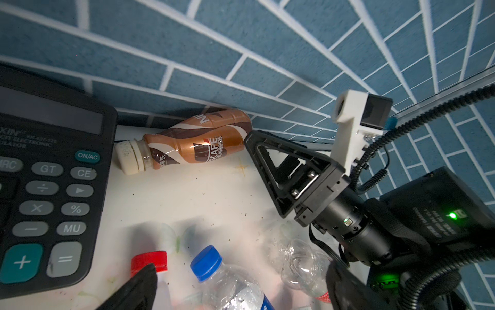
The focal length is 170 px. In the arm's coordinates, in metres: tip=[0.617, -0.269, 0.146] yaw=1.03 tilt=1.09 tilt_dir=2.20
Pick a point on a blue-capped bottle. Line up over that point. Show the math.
Blue-capped bottle: pixel (232, 291)
Spot straight below the gripper: (167, 270)
Error right in the picture ≈ 0.057 m
Error up in the picture ≈ -0.018 m
Picture right, in the arm's axes = (cos(yaw), sin(yaw)) = (cos(1.03), sin(1.03)) = (0.515, 0.857)
Picture up, in the arm's axes = (-sin(yaw), cos(yaw)) = (-0.857, 0.515)
Move = error right · picture right + error up · picture up = 0.057 · (0.515, 0.857) + (-0.018) · (-0.857, 0.515) = (0.045, 0.040) m
New position = tip + move = (0.617, -0.269) + (0.045, 0.040) = (0.662, -0.229) m
Length of the move = √(0.045² + 0.040²) = 0.060 m
Lined up already (within 0.02 m)? 0.060 ≥ 0.02, so no
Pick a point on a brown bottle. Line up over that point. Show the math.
Brown bottle: pixel (208, 136)
Spot straight below the gripper: (167, 270)
Error right in the picture ≈ 0.006 m
Error up in the picture ≈ 0.132 m
Picture right, in the arm's axes = (cos(yaw), sin(yaw)) = (cos(1.03), sin(1.03)) = (0.515, 0.857)
Picture up, in the arm's axes = (-sin(yaw), cos(yaw)) = (-0.857, 0.515)
Move = error right · picture right + error up · picture up = 0.006 · (0.515, 0.857) + 0.132 · (-0.857, 0.515) = (-0.110, 0.073) m
New position = tip + move = (0.617, -0.269) + (-0.110, 0.073) = (0.507, -0.196) m
Length of the move = √((-0.110)² + 0.073²) = 0.132 m
Lined up already (within 0.02 m)? 0.132 ≥ 0.02, so no
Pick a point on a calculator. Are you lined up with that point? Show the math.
Calculator: pixel (57, 127)
Spot straight below the gripper: (167, 270)
Error right in the picture ≈ -0.119 m
Error up in the picture ≈ 0.100 m
Picture right, in the arm's axes = (cos(yaw), sin(yaw)) = (cos(1.03), sin(1.03)) = (0.515, 0.857)
Picture up, in the arm's axes = (-sin(yaw), cos(yaw)) = (-0.857, 0.515)
Move = error right · picture right + error up · picture up = -0.119 · (0.515, 0.857) + 0.100 · (-0.857, 0.515) = (-0.147, -0.050) m
New position = tip + move = (0.617, -0.269) + (-0.147, -0.050) = (0.470, -0.319) m
Length of the move = √((-0.147)² + (-0.050)²) = 0.155 m
Lined up (within 0.02 m)? 0.155 ≥ 0.02, so no
